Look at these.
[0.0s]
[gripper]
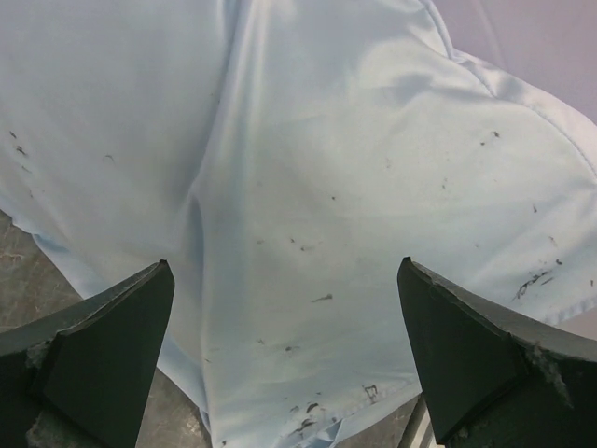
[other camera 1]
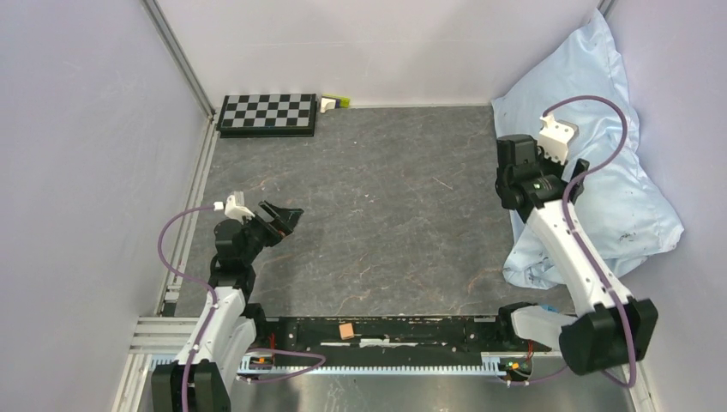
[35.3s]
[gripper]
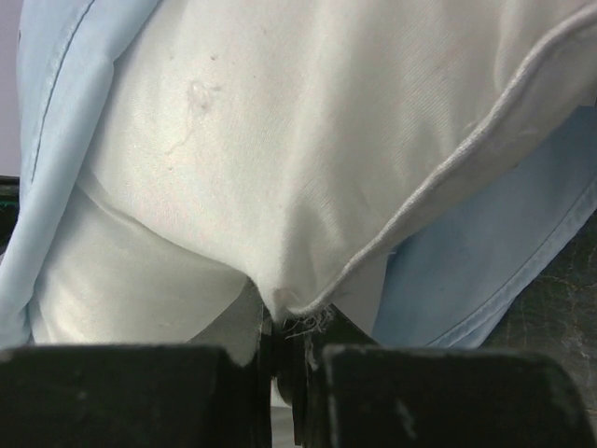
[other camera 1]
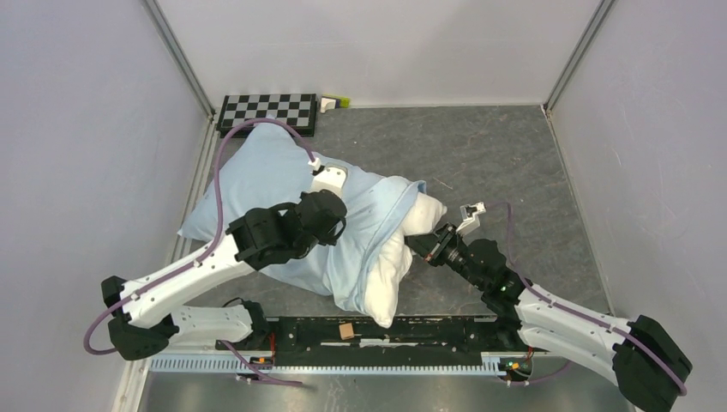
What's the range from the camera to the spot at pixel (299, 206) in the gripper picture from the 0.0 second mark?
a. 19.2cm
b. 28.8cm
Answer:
a.
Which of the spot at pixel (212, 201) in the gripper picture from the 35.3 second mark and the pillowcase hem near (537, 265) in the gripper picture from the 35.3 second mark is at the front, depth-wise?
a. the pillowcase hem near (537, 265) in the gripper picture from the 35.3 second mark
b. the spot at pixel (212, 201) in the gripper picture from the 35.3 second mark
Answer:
b.
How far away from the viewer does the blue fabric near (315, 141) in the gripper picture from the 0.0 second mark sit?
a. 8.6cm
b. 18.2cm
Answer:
b.
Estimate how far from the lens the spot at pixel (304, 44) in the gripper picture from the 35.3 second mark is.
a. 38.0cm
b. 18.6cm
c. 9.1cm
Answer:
c.
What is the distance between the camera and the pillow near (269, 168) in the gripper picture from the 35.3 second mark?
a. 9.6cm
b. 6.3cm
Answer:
a.
